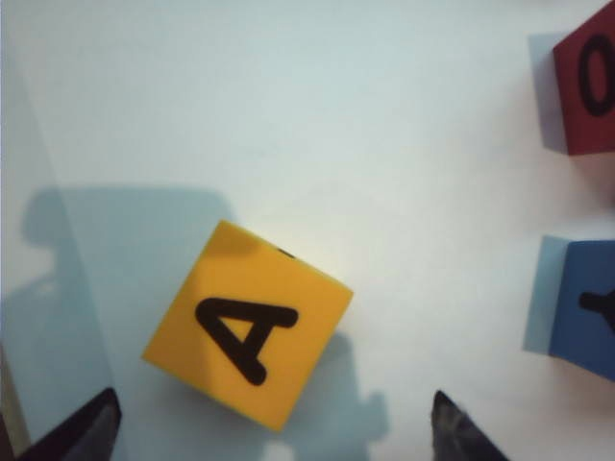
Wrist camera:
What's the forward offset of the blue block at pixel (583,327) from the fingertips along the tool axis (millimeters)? 67 millimeters
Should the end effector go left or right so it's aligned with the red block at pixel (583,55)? right
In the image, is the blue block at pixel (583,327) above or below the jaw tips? above
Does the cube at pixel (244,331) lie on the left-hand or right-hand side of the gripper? left
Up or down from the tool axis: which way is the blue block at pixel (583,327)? down
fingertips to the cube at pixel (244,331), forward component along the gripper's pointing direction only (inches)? 1.5 inches
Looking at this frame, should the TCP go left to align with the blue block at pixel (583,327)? no
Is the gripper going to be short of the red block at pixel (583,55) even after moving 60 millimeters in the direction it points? yes
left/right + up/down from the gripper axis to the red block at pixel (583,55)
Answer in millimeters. right by 115 millimeters, up by 56 millimeters
